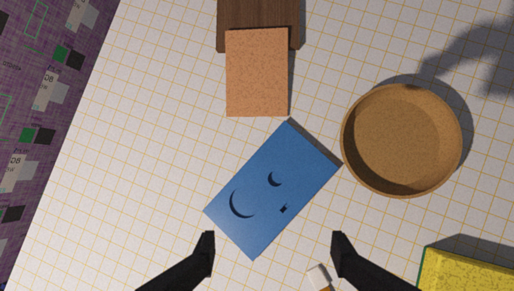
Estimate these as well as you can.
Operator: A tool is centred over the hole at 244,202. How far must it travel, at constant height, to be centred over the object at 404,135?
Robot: 18.2 cm
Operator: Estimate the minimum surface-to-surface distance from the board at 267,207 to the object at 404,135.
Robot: 0.9 cm
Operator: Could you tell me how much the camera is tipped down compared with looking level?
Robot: 81°
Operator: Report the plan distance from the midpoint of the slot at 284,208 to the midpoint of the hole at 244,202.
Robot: 4.6 cm
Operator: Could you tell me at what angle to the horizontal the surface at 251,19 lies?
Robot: 0°
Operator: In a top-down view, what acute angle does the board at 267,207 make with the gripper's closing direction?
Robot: 48°
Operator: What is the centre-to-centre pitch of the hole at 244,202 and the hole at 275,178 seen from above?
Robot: 4.5 cm
